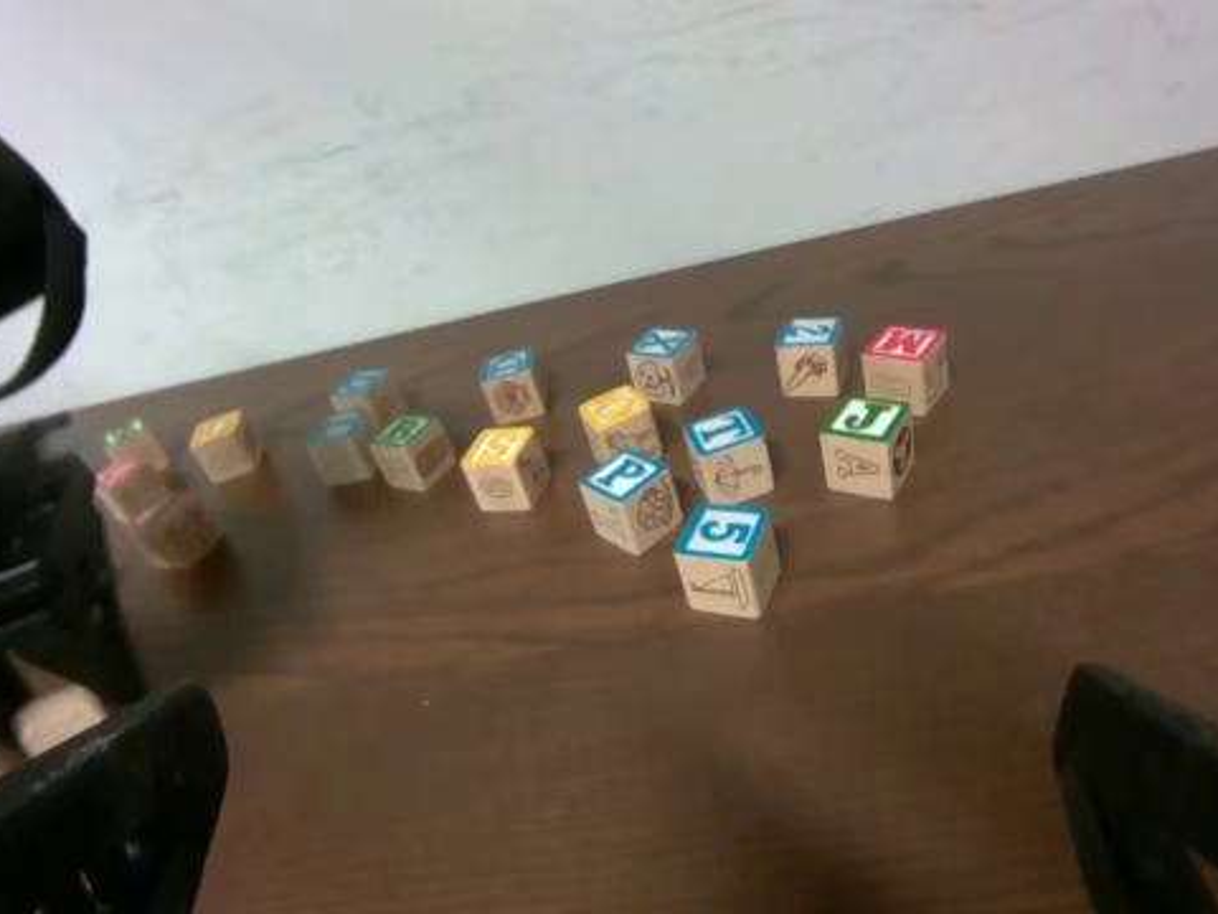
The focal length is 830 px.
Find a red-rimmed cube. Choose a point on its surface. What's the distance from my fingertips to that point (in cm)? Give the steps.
Where the fingertips would meet: at (622, 755), depth ~ 9.5 cm
Red-rimmed cube: at (904, 356), depth ~ 37.6 cm
Forward = object depth - fingertip depth = 37.6 - 9.5 = 28.1 cm
Right of the fingertips ~ 12.9 cm
Down from the fingertips ~ -7.9 cm
Distance = sqrt(forward**2 + right**2 + down**2) = sqrt(28.1**2 + 12.9**2 + (-7.9)**2) = 31.9 cm
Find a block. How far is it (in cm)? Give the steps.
Location: (724, 547)
Edge pixels: (724, 614), (730, 507)
Span in pixels = sqrt((730 - 724)**2 + (614 - 507)**2) = 107 px
Actual span ~ 4.0 cm
Distance = focal length * actual span / span in pixels = 830 * 4.0 / 107 = 31.0 cm
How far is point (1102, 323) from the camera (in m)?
0.412
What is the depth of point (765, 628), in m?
0.307
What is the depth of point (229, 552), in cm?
44.8
